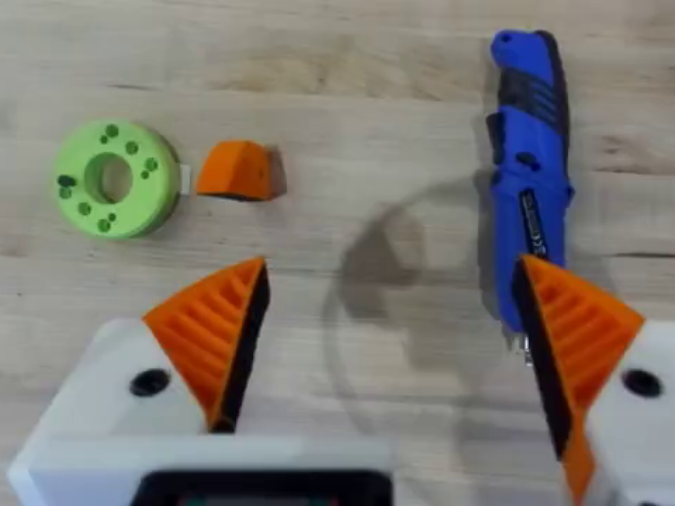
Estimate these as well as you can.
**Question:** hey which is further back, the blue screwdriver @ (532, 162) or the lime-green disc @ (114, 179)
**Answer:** The lime-green disc.

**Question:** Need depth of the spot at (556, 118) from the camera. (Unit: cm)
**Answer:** Approximately 32.6 centimetres.

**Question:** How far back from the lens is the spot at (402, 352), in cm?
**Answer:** Approximately 38.5 centimetres.

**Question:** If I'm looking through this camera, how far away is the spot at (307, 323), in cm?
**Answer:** Approximately 39.5 centimetres.

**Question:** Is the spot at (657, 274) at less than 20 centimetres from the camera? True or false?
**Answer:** False.

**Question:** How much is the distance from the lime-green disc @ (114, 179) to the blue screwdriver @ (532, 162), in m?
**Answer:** Approximately 0.308 metres.

